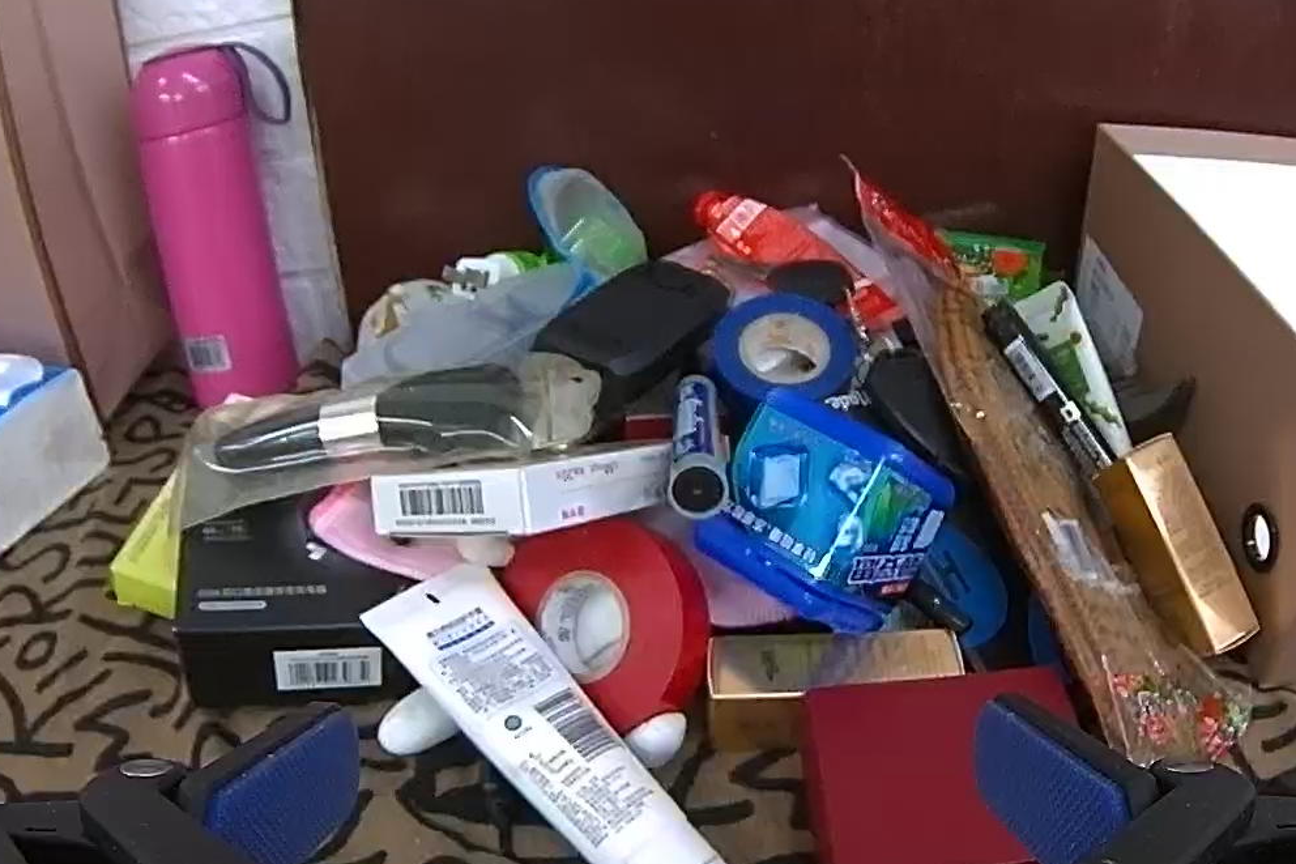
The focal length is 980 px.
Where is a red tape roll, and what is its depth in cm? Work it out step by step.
Location: (613, 621)
Edge pixels: (559, 655), (684, 558)
Span in the image = √((684 - 559)² + (655 - 558)²) = 158 px
True span ≈ 5.1 cm
Depth = focal length · true span / span in the image = 980 · 5.1 / 158 = 31.6 cm
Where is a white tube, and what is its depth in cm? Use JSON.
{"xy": [548, 741], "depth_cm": 26.9}
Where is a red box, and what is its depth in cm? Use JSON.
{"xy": [907, 797], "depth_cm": 25.1}
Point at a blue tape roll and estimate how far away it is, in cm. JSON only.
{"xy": [783, 349], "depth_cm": 37.9}
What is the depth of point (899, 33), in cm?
43.0
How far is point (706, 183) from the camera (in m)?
0.479
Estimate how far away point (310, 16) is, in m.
0.431
